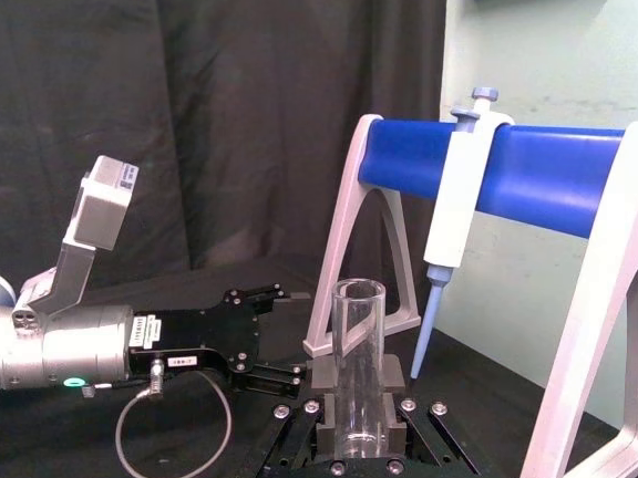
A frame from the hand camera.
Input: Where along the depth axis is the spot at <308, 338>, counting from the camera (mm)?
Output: 537
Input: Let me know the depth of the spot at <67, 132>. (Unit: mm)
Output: 621
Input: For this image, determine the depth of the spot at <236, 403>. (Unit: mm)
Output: 439
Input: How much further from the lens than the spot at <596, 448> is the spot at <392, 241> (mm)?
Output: 171
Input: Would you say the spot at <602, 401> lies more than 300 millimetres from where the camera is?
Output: Yes
